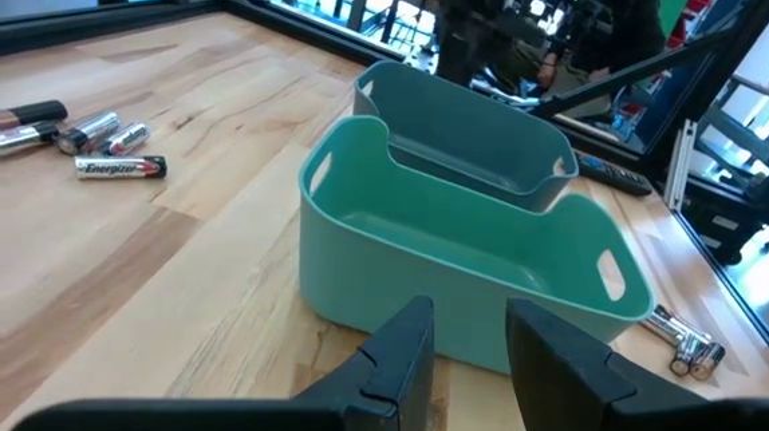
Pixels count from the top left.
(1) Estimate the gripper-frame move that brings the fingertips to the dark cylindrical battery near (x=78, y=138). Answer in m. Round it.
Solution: 0.23 metres to the left, 0.03 metres up, 0.18 metres forward
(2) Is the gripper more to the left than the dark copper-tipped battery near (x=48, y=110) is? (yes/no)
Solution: no
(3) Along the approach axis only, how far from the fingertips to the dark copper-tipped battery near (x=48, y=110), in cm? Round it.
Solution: 20 centimetres
